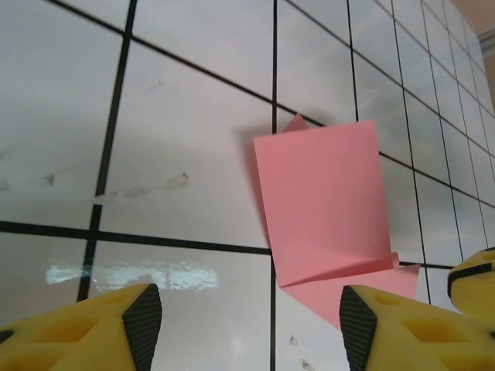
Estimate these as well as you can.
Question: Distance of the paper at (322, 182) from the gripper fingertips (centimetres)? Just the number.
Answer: 12.1

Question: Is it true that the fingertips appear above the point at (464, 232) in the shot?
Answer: no

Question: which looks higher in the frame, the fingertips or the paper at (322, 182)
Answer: the paper at (322, 182)

